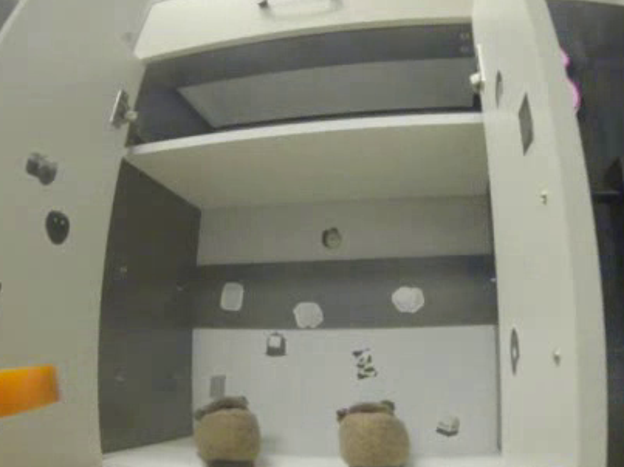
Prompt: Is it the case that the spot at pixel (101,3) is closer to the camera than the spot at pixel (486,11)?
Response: Nope.

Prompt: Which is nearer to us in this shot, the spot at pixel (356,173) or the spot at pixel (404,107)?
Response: The spot at pixel (356,173).

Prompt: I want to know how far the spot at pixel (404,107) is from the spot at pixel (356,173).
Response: 205 millimeters.

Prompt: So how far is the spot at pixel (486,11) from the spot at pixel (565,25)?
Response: 692 millimeters.

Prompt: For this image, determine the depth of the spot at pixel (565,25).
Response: 914 millimeters.

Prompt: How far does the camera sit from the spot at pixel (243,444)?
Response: 492 millimeters.

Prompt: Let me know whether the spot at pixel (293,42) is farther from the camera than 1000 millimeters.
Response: Nope.

